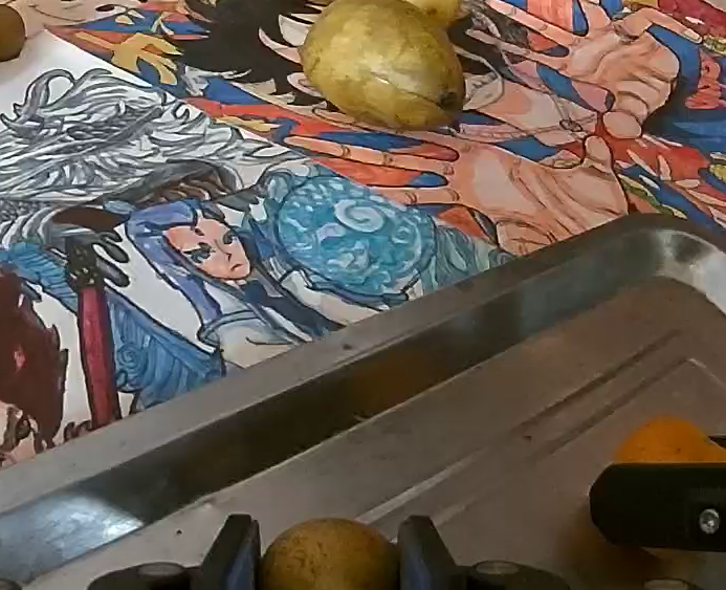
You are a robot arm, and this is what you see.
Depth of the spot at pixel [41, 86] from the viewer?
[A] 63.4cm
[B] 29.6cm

B

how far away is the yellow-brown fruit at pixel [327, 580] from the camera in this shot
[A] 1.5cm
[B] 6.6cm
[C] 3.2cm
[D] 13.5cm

D

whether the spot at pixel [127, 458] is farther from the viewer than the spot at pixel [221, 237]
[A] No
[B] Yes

A

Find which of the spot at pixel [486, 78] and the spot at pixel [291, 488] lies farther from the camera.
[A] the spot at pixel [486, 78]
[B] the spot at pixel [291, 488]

A

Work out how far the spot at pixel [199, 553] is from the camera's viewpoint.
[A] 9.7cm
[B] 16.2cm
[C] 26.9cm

B

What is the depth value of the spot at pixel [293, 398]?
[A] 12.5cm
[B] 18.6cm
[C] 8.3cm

B

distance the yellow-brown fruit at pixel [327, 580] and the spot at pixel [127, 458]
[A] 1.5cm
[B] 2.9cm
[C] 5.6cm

C

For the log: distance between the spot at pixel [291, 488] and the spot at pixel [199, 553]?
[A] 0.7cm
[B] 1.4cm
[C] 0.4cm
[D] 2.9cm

D

